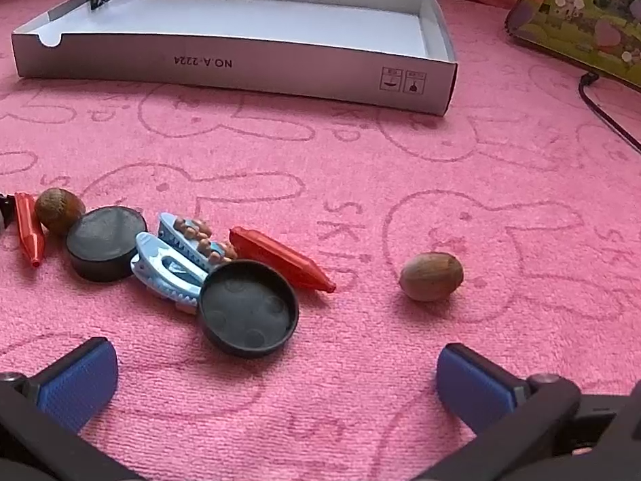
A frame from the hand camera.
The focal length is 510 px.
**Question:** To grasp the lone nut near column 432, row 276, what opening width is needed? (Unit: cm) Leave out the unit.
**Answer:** 2.4

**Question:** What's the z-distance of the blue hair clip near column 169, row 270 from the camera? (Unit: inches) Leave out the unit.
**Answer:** 7.1

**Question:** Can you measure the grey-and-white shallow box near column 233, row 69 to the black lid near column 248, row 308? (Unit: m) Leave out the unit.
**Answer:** 0.183

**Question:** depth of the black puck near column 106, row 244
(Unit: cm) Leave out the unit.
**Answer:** 18.6

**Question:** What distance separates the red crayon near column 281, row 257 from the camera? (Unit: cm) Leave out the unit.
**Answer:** 18.2

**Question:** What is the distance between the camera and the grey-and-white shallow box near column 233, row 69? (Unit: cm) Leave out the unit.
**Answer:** 30.0

